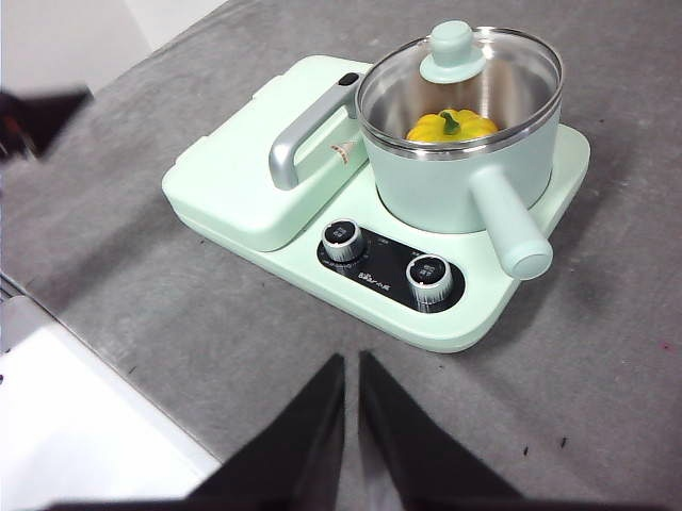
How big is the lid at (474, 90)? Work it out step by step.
True size ≈ 15.3 cm
Edge pixels: (358, 90), (559, 90)
Size in pixels = 559 − 358 = 201 px
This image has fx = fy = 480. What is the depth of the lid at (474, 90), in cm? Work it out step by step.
Depth = focal length × true size / size in pixels = 480 × 15.3 / 201 = 36.5 cm
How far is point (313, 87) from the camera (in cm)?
53.0
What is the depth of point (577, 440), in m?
0.329
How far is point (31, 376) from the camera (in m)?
0.471
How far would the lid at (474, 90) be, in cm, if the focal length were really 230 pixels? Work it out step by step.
Depth = focal length × true size / size in pixels = 230 × 15.3 / 201 = 17.5 cm
